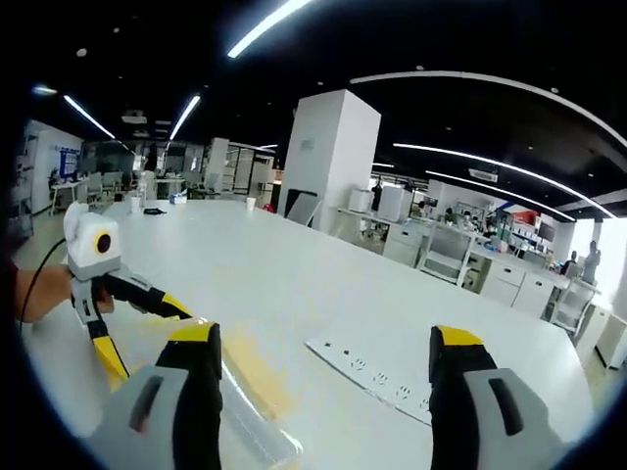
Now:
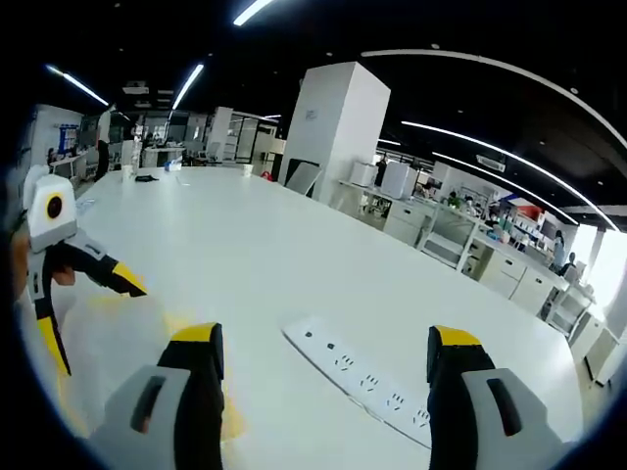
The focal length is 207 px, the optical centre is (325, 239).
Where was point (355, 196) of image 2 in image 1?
[353, 222]
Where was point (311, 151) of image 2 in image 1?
[308, 181]
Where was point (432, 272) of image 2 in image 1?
[430, 288]
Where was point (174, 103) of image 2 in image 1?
[172, 133]
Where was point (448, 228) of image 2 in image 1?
[445, 245]
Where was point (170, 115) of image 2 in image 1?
[168, 145]
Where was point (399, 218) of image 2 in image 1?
[397, 241]
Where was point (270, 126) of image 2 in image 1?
[266, 156]
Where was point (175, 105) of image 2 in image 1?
[173, 135]
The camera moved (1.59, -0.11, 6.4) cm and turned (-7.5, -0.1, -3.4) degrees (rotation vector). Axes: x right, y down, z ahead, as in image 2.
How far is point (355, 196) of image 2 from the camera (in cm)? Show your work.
In image 1: (353, 222)
Lens distortion: small
With the camera's turn undone = (353, 222) rotated by (7.5, 0.1, 3.4) degrees = (356, 196)
Disparity in x = 356 − 355 = 1 px, too small to triangulate
Estimated depth ≈ 329.7 cm
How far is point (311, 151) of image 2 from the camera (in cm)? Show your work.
In image 1: (308, 181)
Lens distortion: too large to triangulate
Estimated depth ≈ 278.1 cm
